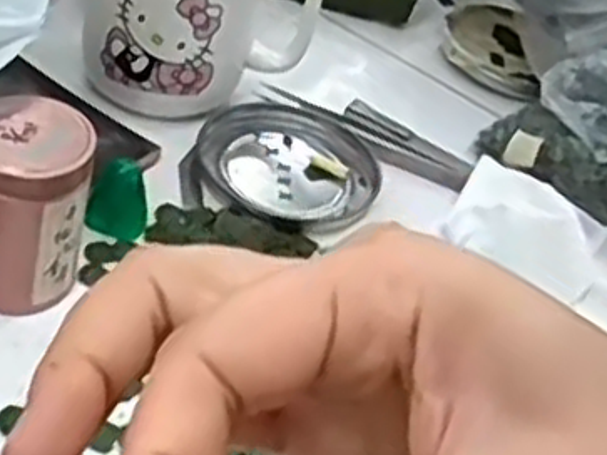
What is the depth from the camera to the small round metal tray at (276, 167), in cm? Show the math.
Edges: (197, 135), (377, 195)
True size across the line of sight ≈ 8.3 cm
Size in the image = √((377 − 197)² + (195 − 135)²) = 190 px
Focal length ≈ 1060 px
Depth = focal length × true size / size in the image = 1060 × 8.3 / 190 = 46.3 cm
